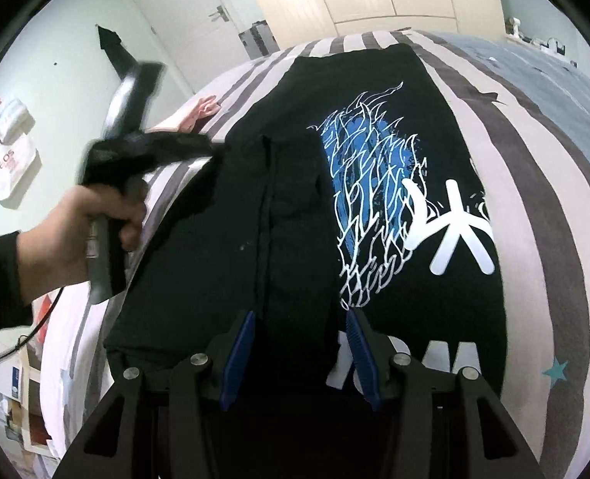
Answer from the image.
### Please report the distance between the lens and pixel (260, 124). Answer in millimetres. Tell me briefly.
276 mm.

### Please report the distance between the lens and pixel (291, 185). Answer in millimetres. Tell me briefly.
178 mm.

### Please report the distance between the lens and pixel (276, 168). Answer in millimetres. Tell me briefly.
195 mm.

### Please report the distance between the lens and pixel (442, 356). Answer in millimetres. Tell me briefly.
82 mm.

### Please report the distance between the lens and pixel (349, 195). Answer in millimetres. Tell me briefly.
158 mm.

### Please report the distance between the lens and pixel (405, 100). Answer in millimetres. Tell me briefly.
212 mm.

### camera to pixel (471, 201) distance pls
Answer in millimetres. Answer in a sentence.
It's roughly 118 mm from the lens.

